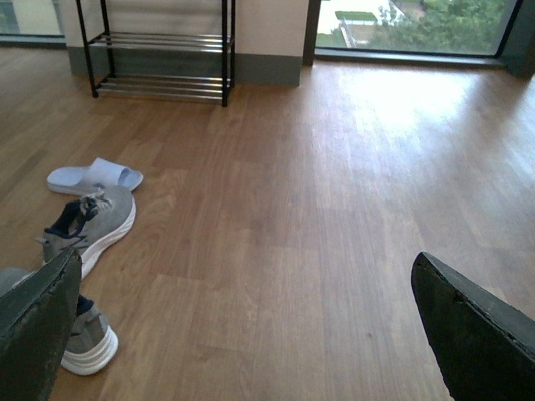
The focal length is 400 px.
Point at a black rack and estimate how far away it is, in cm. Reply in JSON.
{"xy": [206, 87], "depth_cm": 156.8}
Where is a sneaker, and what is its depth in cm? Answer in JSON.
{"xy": [104, 228], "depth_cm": 78.2}
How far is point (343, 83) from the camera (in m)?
1.624
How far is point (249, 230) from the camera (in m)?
0.865
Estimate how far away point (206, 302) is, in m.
0.702
